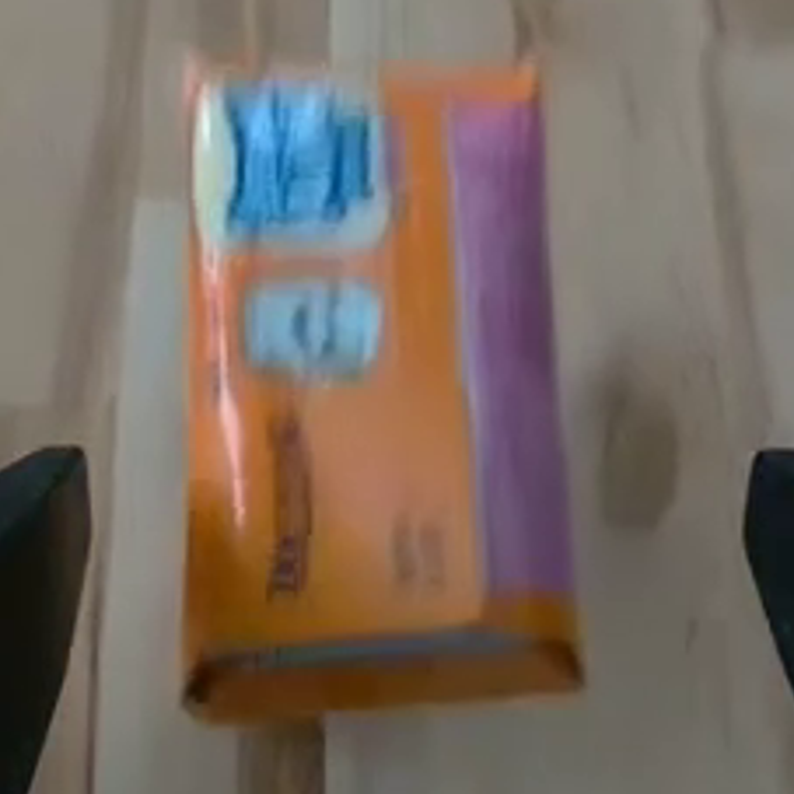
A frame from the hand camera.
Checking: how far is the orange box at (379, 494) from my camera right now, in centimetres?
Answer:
10.9
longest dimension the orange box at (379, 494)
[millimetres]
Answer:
66
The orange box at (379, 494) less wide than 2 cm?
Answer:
Nope.
